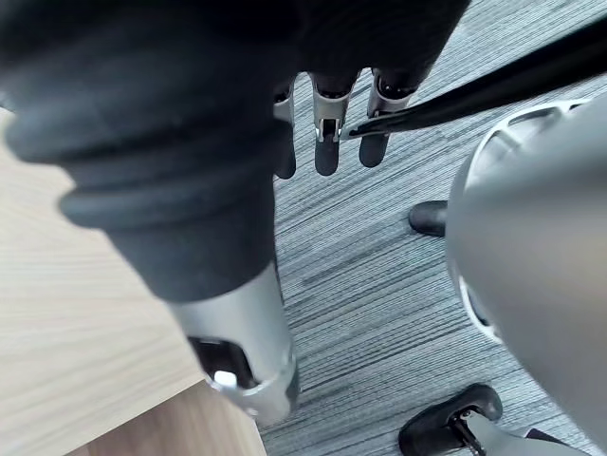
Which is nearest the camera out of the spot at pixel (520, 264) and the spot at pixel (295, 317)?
The spot at pixel (520, 264).
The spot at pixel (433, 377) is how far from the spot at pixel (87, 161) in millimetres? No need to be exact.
604 millimetres.
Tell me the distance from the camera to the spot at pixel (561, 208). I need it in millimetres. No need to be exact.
125 millimetres.
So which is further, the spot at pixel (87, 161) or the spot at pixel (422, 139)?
The spot at pixel (422, 139).
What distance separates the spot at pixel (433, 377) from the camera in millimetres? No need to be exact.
513 millimetres.
